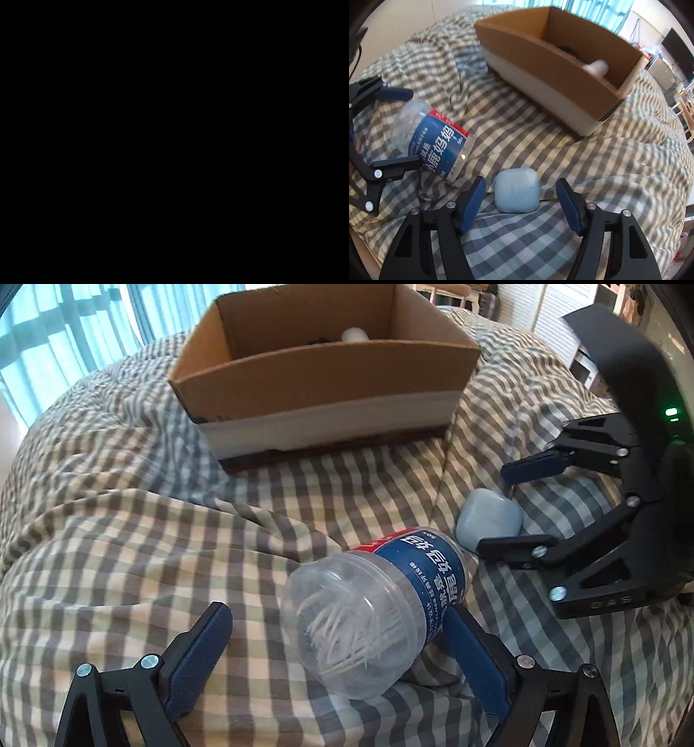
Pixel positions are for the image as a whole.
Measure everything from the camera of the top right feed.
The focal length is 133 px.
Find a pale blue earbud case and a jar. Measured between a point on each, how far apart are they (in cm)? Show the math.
Pale blue earbud case: pixel (516, 190), depth ~ 12.5 cm
Jar: pixel (435, 140), depth ~ 10.0 cm
Gap in the image plane ~ 8.6 cm
Depth gap = 12.5 - 10.0 = 2.5 cm
Total distance = sqrt(gap in the image plane**2 + depth gap**2) = sqrt(8.6**2 + 2.5**2) = 9.0 cm
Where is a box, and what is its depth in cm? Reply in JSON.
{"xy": [556, 71], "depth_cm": 10.9}
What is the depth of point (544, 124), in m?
0.182
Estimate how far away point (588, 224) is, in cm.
6.1
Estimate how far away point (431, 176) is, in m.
0.134
